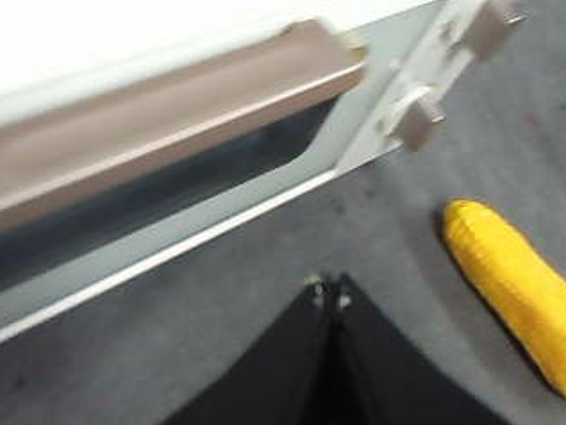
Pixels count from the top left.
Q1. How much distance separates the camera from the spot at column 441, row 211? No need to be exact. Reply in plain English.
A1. The spot at column 441, row 211 lies at roughly 50 cm from the camera.

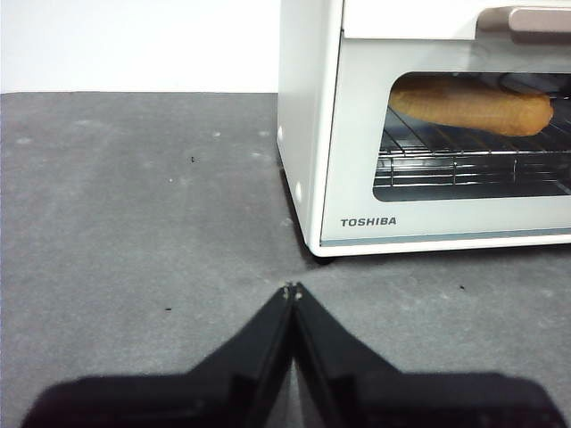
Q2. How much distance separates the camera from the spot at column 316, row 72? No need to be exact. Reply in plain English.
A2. The spot at column 316, row 72 lies at roughly 24 cm from the camera.

